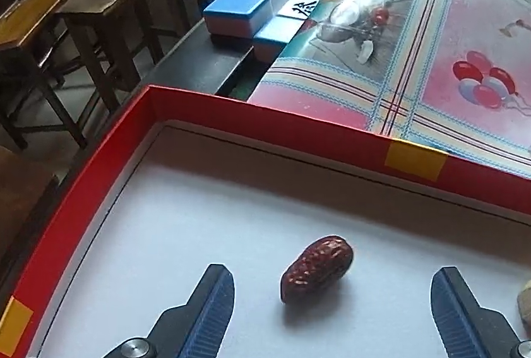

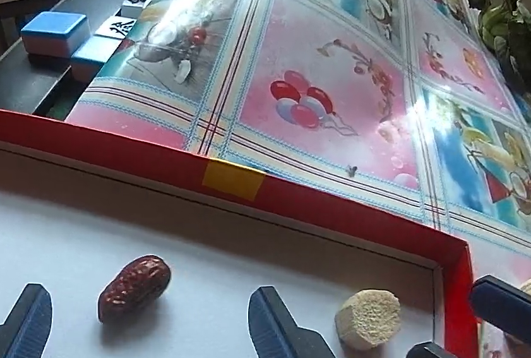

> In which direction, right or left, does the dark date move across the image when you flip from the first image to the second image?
Left
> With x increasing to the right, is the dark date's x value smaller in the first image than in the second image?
No
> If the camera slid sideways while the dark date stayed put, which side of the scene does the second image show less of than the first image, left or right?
Left
